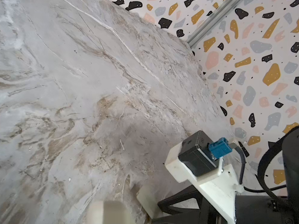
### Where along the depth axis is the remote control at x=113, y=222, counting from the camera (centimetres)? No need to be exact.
6 centimetres.

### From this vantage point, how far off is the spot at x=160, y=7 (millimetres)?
706 millimetres.

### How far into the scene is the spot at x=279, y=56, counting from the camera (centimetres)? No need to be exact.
71 centimetres.

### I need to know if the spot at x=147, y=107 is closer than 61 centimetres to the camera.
Yes.

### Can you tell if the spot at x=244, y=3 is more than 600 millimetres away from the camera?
Yes.

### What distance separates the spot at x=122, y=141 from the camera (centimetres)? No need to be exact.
33 centimetres.

